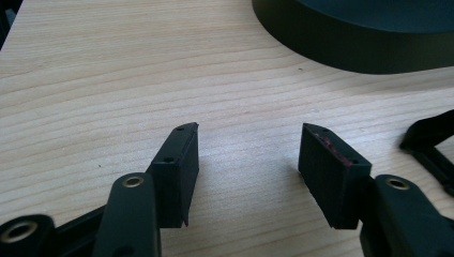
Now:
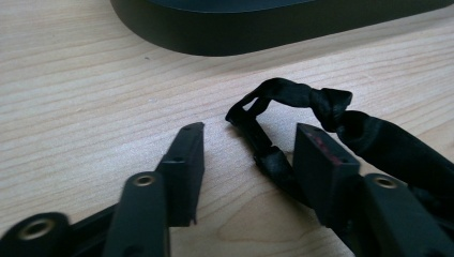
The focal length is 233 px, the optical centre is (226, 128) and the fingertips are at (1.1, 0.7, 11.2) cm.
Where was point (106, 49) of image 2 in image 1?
[260, 57]
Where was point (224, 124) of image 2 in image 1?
[392, 142]
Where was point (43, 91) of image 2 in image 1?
[210, 90]
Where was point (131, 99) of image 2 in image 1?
[293, 106]
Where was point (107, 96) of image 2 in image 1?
[270, 102]
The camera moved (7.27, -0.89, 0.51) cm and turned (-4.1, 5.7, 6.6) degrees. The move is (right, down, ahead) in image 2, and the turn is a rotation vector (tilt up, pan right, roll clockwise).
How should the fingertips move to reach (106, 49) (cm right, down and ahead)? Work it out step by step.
Same point in image 1: (260, 57)
Lens distortion: small
Without the rotation = (260, 57) rotated by (4.1, -5.7, -6.6) degrees = (228, 37)
Parallax in x = 228 − 106 = 122 px
Pixels from centre = 228 − 226 = 2 px
Depth = (focal length × move right − pixels from centre × move ahead) / parallax = (233 × 7.27 − 2 × 0.51) / 122 = (1693.91 − 1.02) / 122 = 1692.89 / 122 = 13.9 cm
Right of the camera = (x − centre x) × depth / focal length = (106 − 226) × 13.9 / 233 = -7.2 cm
Down from the camera = (y − centre y) × depth / focal length = (49 − 128) × 13.9 / 233 = -4.7 cm
From the fingertips = (right, down, depth) − fingertips = (-7.2, -4.7, 13.9) − (1.1, 0.7, 11.2) = (-8.3, -5.4, 2.7) cm
Between the fingers? no
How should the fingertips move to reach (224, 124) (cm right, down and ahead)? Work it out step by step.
Same point in image 1: (392, 142)
Lens distortion: small
Without the rotation = (392, 142) rotated by (4.1, -5.7, -6.6) degrees = (359, 108)
Parallax in x = 359 − 224 = 135 px
Pixels from centre = 359 − 226 = 133 px
Depth = (focal length × move right − pixels from centre × move ahead) / parallax = (233 × 7.27 − 133 × 0.51) / 135 = (1693.91 − 67.83) / 135 = 1626.08 / 135 = 12.0 cm
Right of the camera = (x − centre x) × depth / focal length = (224 − 226) × 12.0 / 233 = -0.1 cm
Down from the camera = (y − centre y) × depth / focal length = (124 − 128) × 12.0 / 233 = -0.2 cm
From the fingertips = (right, down, depth) − fingertips = (-0.1, -0.2, 12.0) − (1.1, 0.7, 11.2) = (-1.2, -0.9, 0.8) cm
Between the fingers? maybe
